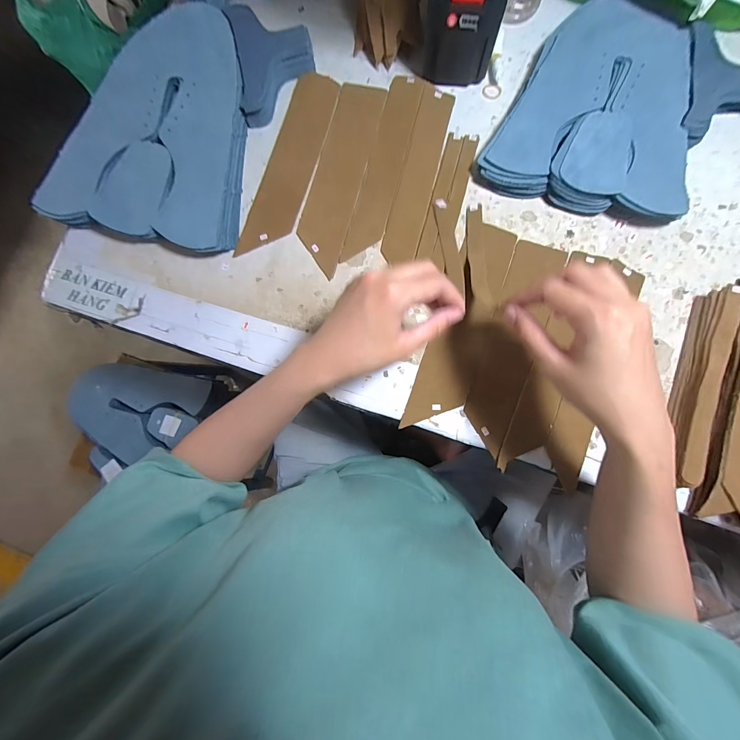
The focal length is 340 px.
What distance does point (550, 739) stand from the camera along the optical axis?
0.146 m

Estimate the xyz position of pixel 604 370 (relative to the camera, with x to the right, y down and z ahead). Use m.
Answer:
(0.145, 0.000, 0.206)

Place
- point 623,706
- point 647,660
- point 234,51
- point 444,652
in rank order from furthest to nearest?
point 234,51 > point 647,660 > point 623,706 > point 444,652

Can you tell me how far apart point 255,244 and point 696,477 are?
0.489 meters

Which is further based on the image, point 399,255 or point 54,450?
point 54,450

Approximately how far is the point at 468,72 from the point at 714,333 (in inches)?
14.70

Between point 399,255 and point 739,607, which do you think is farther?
point 739,607

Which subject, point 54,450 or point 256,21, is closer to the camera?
point 256,21

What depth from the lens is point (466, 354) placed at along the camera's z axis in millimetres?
353

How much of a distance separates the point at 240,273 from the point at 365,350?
22.5 cm

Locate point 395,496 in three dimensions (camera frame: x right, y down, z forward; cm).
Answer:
(2.4, 11.9, 31.6)

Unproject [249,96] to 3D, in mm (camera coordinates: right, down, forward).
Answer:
(-138, -313, 383)

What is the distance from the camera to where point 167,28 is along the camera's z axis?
15.82 inches

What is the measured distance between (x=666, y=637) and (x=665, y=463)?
141mm

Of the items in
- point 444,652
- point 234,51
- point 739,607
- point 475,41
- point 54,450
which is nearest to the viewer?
point 444,652

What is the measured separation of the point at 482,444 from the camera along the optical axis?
1.110 feet

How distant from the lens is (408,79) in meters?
0.399

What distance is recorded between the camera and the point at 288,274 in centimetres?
37.6

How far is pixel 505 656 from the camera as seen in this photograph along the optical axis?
0.560ft

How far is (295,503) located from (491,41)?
48.3 cm

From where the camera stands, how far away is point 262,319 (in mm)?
370

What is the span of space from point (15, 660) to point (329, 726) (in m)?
0.130

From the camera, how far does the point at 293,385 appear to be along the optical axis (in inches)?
10.34
